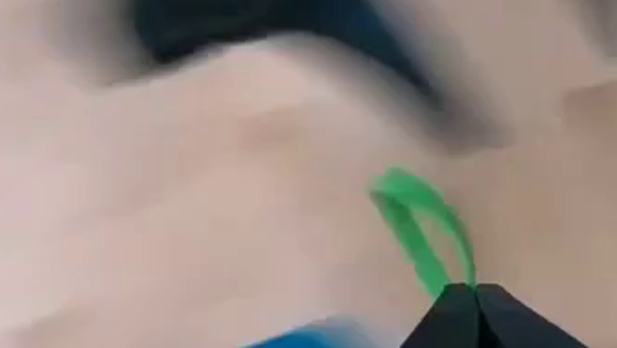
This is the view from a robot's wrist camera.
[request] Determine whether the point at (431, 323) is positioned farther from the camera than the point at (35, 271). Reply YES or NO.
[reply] NO
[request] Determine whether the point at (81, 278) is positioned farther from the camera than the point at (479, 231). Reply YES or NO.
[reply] YES
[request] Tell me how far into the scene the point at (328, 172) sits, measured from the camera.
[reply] 31.3 centimetres
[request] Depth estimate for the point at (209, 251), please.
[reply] 31.1 centimetres
